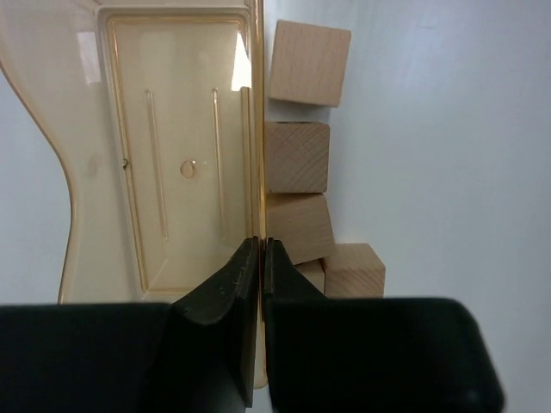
If I'm looking through this camera, how far away is the small tan wood block at (355, 270), in centimeters? 16.5 cm
If I'm looking through this camera, how far away is the plain tan wood block at (299, 221), in centimeters? 15.7 cm
Estimate the plain tan wood block at (299, 221)'s real width, not how big it looks in the image. In centimeters, please. 3.1 cm
